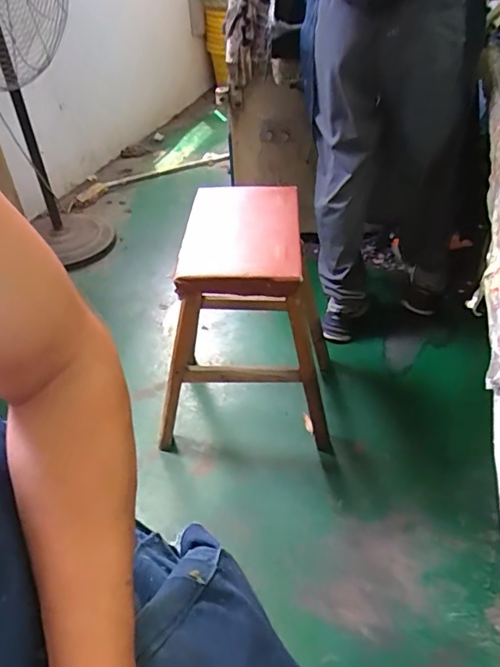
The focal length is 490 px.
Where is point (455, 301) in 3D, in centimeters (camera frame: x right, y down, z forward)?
(58.9, -9.2, 141.5)

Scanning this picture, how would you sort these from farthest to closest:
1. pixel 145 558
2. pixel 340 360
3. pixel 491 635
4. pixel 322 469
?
1. pixel 340 360
2. pixel 322 469
3. pixel 491 635
4. pixel 145 558

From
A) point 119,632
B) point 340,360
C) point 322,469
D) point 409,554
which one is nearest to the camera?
point 119,632

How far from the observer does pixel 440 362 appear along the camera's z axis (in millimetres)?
1292

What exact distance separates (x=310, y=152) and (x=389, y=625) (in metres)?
1.286

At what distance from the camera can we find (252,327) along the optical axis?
1401 millimetres

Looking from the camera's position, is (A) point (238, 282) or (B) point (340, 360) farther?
(B) point (340, 360)

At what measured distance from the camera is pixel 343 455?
1.124 m

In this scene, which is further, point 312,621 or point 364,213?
point 364,213

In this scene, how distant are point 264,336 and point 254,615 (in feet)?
3.231

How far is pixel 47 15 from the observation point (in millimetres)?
1521

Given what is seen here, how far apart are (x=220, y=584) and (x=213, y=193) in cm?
81.7

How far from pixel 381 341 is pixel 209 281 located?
0.662m

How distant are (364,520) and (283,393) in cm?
33.4

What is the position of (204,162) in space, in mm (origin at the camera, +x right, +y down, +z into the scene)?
(-218, -822, 2379)

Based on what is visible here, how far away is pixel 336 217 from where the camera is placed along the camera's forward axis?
1.230m

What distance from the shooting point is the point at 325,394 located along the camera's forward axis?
1.278 meters

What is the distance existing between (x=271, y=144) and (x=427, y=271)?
67.5 centimetres

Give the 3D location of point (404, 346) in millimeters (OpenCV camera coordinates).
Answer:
(419, 35, 1337)

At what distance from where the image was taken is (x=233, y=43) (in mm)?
1652

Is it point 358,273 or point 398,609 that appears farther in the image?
point 358,273

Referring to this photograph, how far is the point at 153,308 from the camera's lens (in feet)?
5.159

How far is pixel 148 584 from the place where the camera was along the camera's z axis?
399 millimetres
